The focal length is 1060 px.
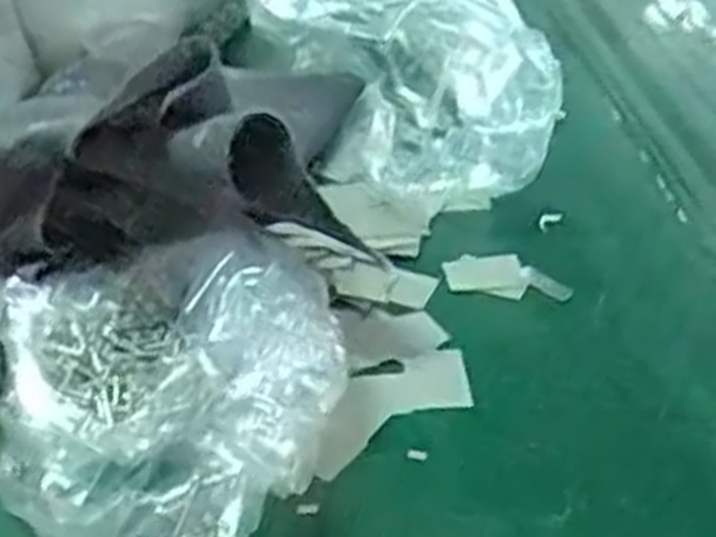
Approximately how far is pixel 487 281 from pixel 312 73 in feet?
0.67

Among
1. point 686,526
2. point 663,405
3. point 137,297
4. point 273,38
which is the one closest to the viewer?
point 686,526

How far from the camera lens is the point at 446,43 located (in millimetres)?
562

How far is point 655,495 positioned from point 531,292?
0.12 m

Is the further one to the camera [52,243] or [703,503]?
[52,243]

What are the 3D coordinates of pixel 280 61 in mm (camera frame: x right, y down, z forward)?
(-43, -115, 600)

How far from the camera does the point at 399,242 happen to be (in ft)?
1.54

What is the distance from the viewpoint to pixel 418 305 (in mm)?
437

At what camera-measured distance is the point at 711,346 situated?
1.291 feet

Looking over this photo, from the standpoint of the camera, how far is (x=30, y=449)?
34.6 cm

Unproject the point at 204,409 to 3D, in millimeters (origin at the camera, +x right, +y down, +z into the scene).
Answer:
(-47, 44, 327)

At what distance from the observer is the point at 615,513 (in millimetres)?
337

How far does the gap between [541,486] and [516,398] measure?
0.04 m

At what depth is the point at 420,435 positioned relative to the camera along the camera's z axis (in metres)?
0.37

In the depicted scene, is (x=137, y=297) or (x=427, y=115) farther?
(x=427, y=115)

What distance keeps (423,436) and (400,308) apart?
0.239 ft

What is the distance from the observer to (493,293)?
43.9cm

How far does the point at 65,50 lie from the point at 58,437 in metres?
0.24

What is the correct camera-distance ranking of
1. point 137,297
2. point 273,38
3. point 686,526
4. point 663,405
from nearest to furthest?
1. point 686,526
2. point 663,405
3. point 137,297
4. point 273,38

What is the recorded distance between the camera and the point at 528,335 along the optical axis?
0.42 metres

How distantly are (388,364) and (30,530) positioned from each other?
0.459 ft

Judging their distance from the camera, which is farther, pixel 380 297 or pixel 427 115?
pixel 427 115

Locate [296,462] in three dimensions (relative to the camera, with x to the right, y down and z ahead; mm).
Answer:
(-19, 59, 324)
